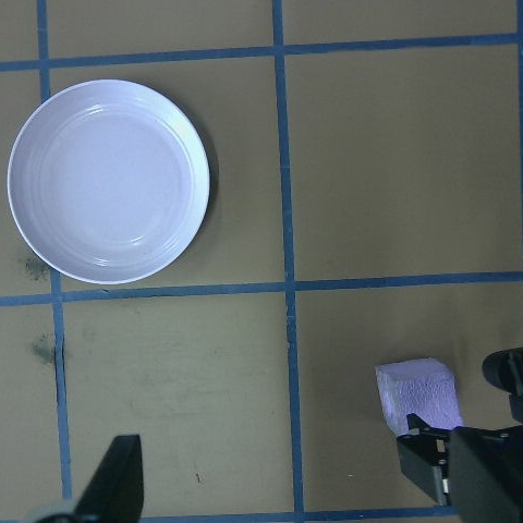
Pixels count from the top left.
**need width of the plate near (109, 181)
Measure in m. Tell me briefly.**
The plate near (109, 181) is roughly 0.201 m across.

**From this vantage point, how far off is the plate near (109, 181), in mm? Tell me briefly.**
In camera coordinates, the plate near (109, 181) has a depth of 514 mm.

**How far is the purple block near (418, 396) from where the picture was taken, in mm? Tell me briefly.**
From where the picture was taken, the purple block near (418, 396) is about 451 mm away.

